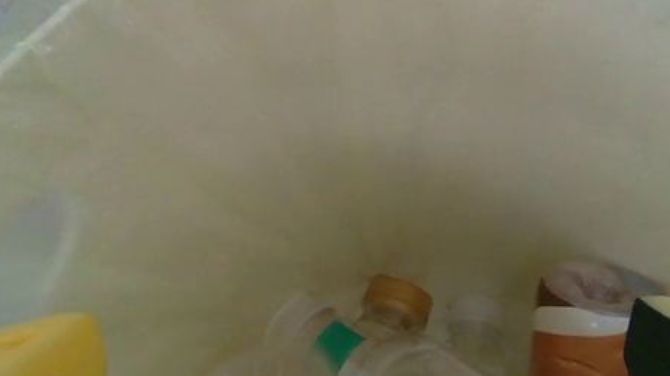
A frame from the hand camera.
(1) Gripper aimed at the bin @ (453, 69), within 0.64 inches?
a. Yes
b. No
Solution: b
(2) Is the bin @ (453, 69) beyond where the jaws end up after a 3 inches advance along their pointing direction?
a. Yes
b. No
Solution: a
